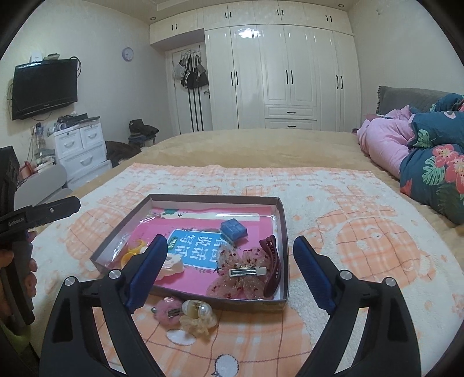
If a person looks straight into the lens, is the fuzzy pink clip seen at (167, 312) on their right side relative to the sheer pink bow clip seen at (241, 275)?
yes
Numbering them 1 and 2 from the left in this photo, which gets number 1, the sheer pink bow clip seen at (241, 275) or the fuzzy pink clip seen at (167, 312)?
the fuzzy pink clip
